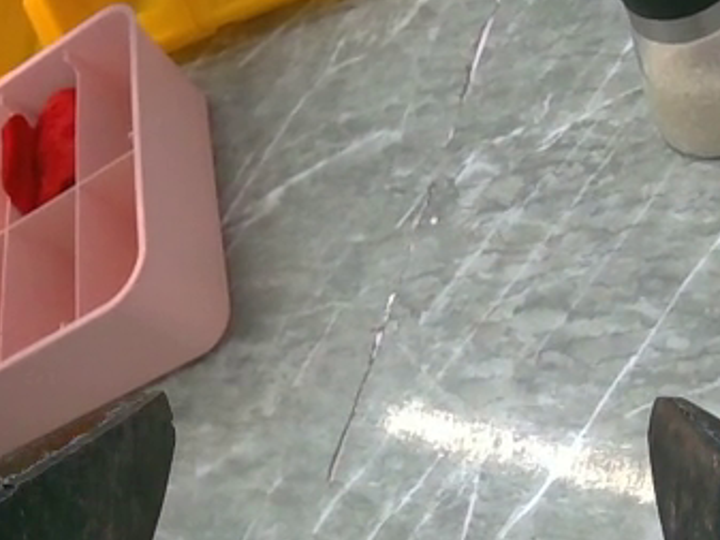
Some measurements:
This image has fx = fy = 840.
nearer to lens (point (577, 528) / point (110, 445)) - point (110, 445)
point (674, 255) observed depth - 372 mm
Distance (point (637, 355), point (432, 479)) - 110 mm
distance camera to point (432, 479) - 386 mm
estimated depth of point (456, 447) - 387 mm
